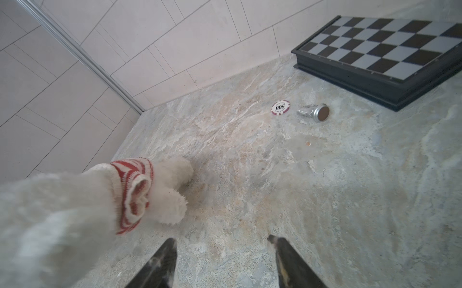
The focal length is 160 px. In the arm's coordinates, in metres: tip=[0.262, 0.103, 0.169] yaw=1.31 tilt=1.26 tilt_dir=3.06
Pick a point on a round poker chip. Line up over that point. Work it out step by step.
Round poker chip: at (281, 106)
Where the gripper would land: (285, 281)
Offset right in the picture ≈ 0.073 m, ignoring height (the point only appears left of the landing spot because of the viewpoint)
Offset up in the picture ≈ 0.288 m
Picture right, in the arm's axes = (cos(yaw), sin(yaw)) = (cos(1.31), sin(1.31)) = (0.258, 0.966)
Picture up, in the arm's axes = (-sin(yaw), cos(yaw)) = (-0.966, 0.258)
Move = offset right × picture right + offset up × picture up = 0.073 × (0.258, 0.966) + 0.288 × (-0.966, 0.258) = (-0.259, 0.145) m
New position = tip + move = (0.262, 0.103) + (-0.259, 0.145) = (0.003, 0.248) m
Distance to move = √((-0.259)² + 0.145²) = 0.297 m
Lined up to begin with (within 0.02 m)? 0.297 ≥ 0.02, so no
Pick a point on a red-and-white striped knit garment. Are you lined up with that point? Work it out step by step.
Red-and-white striped knit garment: at (135, 170)
Where the gripper would land: (285, 281)
Offset right in the picture ≈ -0.154 m
Offset up in the picture ≈ 0.122 m
Picture right, in the arm's axes = (cos(yaw), sin(yaw)) = (cos(1.31), sin(1.31)) = (0.258, 0.966)
Picture up, in the arm's axes = (-sin(yaw), cos(yaw)) = (-0.966, 0.258)
Move = offset right × picture right + offset up × picture up = -0.154 × (0.258, 0.966) + 0.122 × (-0.966, 0.258) = (-0.158, -0.117) m
New position = tip + move = (0.262, 0.103) + (-0.158, -0.117) = (0.104, -0.014) m
Distance to move = √((-0.158)² + (-0.117)²) = 0.197 m
Lined up (within 0.02 m)? 0.197 ≥ 0.02, so no
